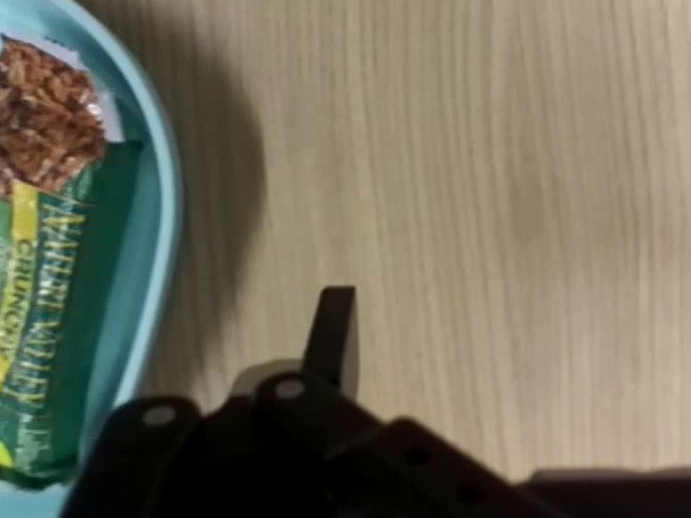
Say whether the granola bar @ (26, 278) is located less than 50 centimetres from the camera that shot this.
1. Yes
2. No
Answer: 1
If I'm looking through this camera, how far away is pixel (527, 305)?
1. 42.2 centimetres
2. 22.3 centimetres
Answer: 2
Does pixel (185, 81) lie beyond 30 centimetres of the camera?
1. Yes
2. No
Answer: 2
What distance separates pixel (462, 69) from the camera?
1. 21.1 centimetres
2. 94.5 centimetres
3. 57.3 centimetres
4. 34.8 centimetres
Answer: 1
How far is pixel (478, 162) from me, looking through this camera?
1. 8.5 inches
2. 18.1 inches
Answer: 1
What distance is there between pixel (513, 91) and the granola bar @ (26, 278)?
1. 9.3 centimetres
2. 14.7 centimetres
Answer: 2
